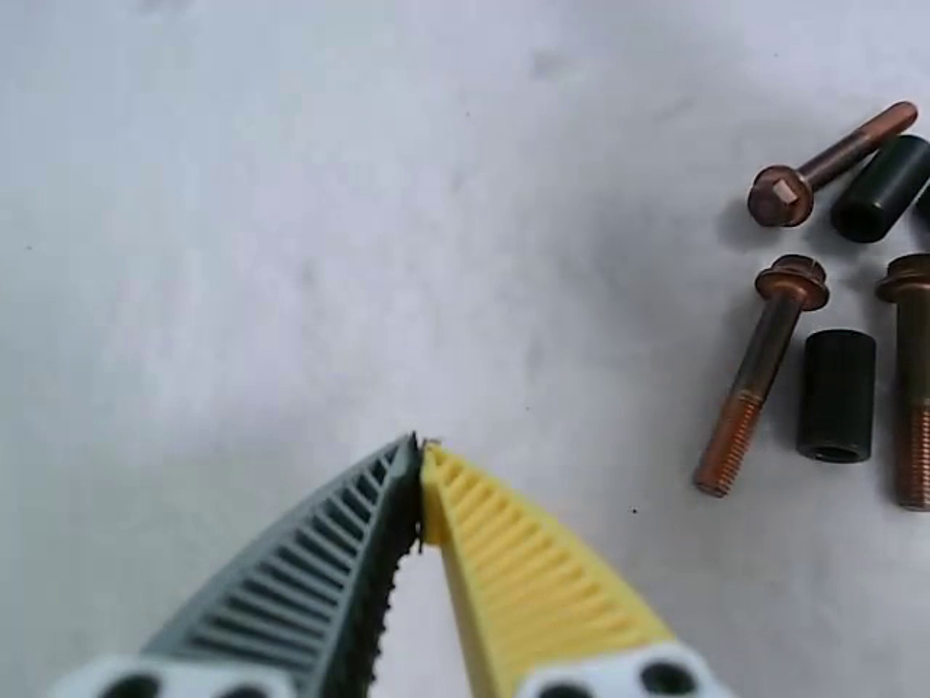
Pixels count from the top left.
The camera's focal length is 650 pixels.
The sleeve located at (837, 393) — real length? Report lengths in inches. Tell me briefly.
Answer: around 1.5 inches
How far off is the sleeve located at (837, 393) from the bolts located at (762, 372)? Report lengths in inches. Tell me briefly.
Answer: Best guess: 0.8 inches.
